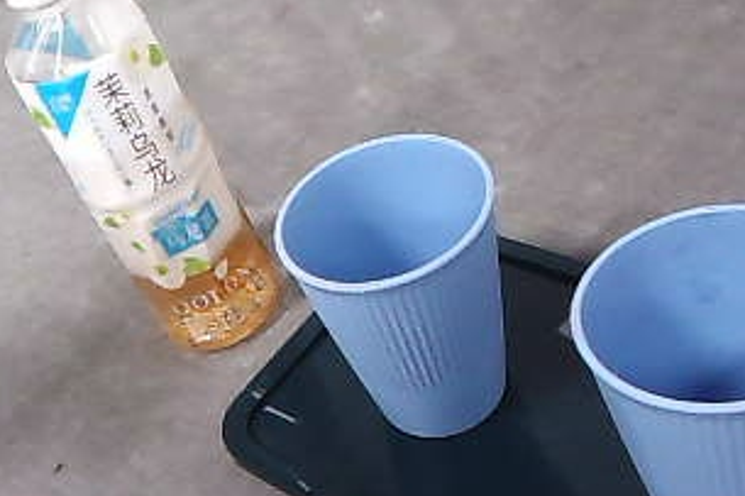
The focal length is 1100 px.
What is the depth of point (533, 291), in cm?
49.4
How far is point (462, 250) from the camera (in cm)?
38.2
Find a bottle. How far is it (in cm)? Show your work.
Position in the image: (91, 72)
Opposite edges: (67, 172), (188, 103)
Span in pixels = sqrt((188 - 67)**2 + (172 - 103)**2) = 139 px
Actual span ~ 5.8 cm
Depth = focal length * actual span / span in pixels = 1100 * 5.8 / 139 = 45.9 cm
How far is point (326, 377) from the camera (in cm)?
49.8
